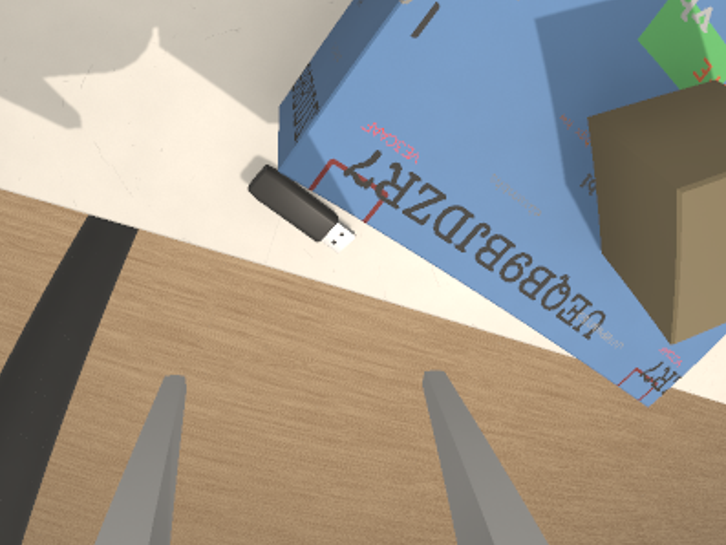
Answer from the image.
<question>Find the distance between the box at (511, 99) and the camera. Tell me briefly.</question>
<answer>The camera sees the box at (511, 99) at a depth of 6.7 in.</answer>
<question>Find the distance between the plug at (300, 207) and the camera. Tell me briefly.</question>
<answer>The camera sees the plug at (300, 207) at a depth of 9.8 in.</answer>
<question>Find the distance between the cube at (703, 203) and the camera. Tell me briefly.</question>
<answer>The camera sees the cube at (703, 203) at a depth of 5.2 in.</answer>
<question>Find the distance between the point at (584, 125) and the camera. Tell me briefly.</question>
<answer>The camera sees the point at (584, 125) at a depth of 7.0 in.</answer>
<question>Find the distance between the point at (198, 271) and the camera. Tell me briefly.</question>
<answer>The camera sees the point at (198, 271) at a depth of 51.8 in.</answer>
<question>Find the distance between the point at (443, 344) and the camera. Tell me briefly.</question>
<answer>The camera sees the point at (443, 344) at a depth of 60.1 in.</answer>
